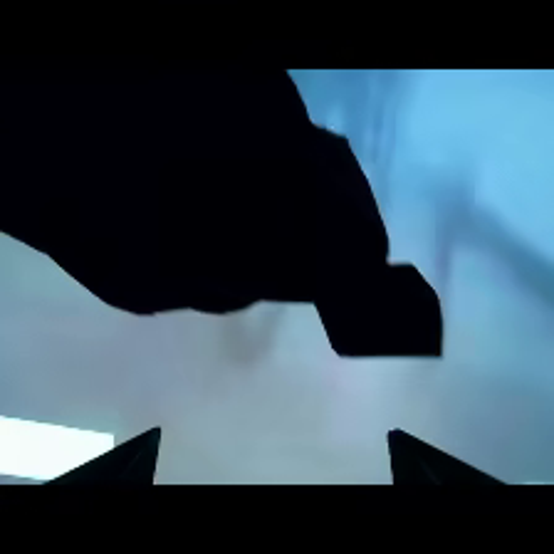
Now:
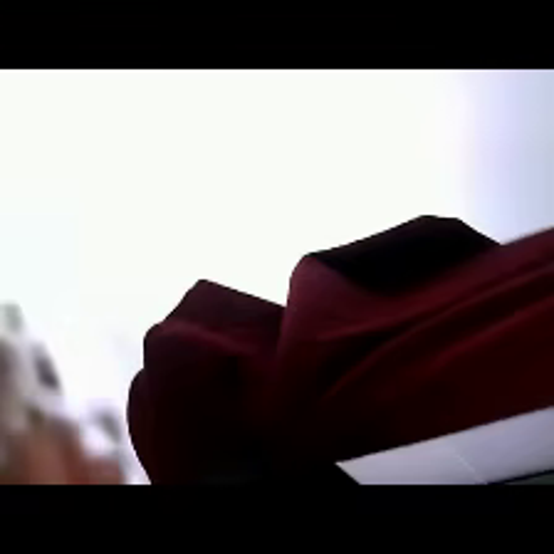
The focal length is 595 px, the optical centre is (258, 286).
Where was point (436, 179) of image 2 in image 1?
out of view
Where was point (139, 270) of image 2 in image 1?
out of view
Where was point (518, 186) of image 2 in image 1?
out of view
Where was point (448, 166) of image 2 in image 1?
out of view
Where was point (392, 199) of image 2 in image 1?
out of view
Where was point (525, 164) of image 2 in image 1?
out of view
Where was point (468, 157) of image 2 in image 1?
out of view
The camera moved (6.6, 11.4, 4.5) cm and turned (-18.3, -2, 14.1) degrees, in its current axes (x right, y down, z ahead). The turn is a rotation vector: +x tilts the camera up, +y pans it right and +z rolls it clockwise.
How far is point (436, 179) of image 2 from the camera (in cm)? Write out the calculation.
Same point in image 1: out of view, so can't triangulate
Estimated depth ≈ 32.1 cm
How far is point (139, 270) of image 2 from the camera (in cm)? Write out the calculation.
Same point in image 1: out of view, so can't triangulate
Estimated depth ≈ 31.1 cm
